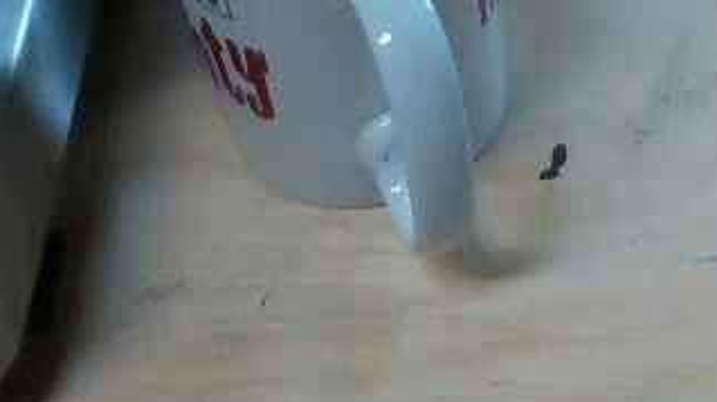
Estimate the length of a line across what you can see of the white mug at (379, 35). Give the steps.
Actual span ≈ 8.0 cm
Endpoints: (194, 35), (504, 35)
Span in pixels = 504 − 194 = 310 px
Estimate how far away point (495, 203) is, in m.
0.367
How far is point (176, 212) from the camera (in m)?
0.382
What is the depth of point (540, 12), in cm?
40.5
